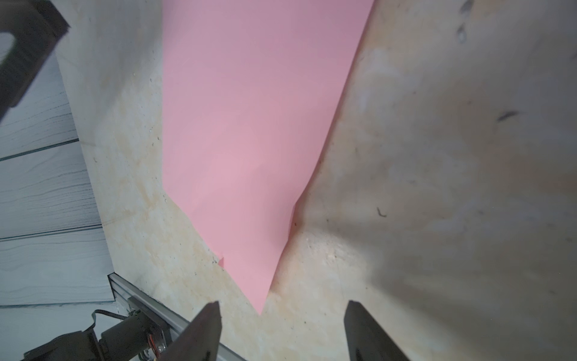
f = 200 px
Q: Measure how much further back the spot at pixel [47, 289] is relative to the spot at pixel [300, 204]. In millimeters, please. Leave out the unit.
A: 372
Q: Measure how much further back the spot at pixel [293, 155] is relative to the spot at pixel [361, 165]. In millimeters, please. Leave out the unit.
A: 21
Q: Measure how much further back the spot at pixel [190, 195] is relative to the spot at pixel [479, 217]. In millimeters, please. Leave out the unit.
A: 130
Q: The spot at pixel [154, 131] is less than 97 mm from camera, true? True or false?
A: false
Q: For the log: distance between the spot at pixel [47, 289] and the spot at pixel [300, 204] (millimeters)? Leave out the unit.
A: 732
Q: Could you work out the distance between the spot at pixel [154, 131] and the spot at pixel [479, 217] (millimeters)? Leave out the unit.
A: 280
